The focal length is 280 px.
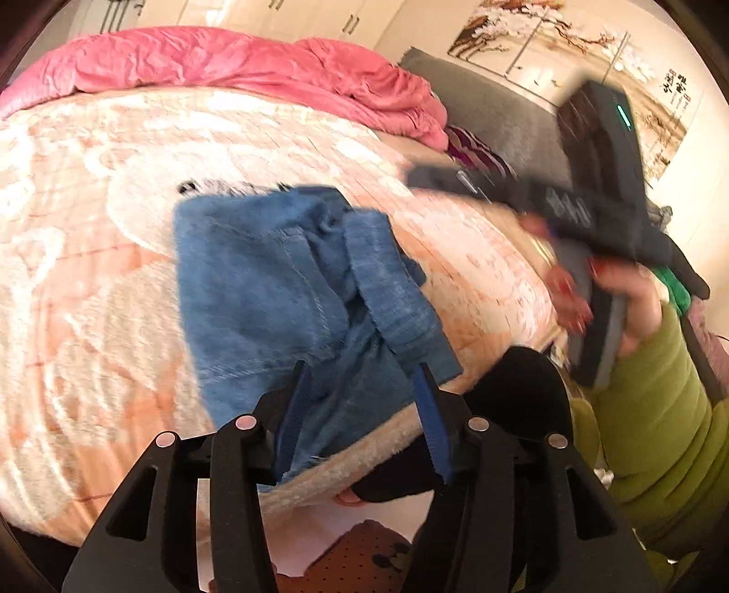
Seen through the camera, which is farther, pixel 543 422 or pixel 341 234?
pixel 543 422

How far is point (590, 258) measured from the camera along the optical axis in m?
0.132

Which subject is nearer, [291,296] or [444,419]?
[444,419]

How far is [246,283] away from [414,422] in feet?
0.530

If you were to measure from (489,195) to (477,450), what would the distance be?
0.387ft

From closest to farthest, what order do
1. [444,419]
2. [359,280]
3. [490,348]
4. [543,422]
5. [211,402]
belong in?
[444,419], [211,402], [359,280], [543,422], [490,348]

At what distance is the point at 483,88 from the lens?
1.265m

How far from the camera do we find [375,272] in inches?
6.79

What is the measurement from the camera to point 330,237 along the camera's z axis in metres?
0.187

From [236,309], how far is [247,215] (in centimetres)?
6.6

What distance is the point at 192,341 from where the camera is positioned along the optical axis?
0.132m

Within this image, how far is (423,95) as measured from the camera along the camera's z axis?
0.893 metres

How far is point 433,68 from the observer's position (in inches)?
58.20

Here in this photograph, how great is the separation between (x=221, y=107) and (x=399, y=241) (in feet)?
1.509

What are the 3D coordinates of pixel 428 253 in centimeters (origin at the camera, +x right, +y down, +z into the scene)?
(8.3, -5.9, 33.8)

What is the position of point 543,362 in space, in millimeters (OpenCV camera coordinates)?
(236, 79, 301)

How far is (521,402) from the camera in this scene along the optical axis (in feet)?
0.826
